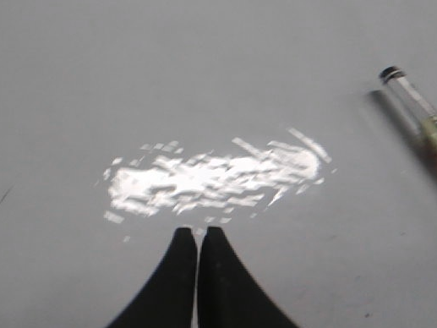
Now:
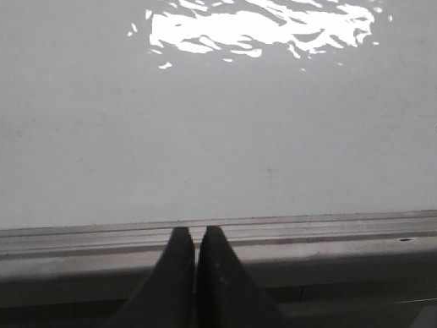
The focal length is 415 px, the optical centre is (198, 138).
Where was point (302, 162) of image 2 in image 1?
out of view
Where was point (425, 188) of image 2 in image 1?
out of view
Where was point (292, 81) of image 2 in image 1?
hidden
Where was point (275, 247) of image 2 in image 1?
out of view
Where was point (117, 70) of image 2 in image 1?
[62, 318]
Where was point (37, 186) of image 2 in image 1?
out of view
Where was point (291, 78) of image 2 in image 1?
hidden
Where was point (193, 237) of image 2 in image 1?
on the gripper
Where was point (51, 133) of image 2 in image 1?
out of view
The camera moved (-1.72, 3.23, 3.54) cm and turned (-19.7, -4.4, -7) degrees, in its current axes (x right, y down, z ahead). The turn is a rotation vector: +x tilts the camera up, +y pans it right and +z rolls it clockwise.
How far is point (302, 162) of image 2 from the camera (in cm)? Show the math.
Same point in image 1: out of view, so can't triangulate
Estimated depth ≈ 17.3 cm
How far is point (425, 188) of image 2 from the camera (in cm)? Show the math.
Same point in image 1: out of view, so can't triangulate
Estimated depth ≈ 17.7 cm
